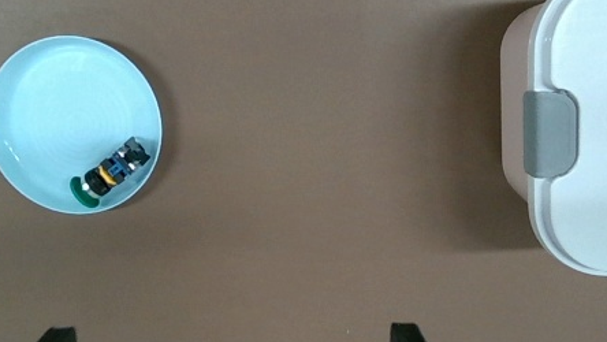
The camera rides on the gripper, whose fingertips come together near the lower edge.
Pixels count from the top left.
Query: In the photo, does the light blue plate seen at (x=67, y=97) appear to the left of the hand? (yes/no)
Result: Yes
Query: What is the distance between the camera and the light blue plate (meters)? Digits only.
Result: 0.550
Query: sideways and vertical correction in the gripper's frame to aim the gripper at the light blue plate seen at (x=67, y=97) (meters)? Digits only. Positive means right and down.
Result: -0.202, -0.066
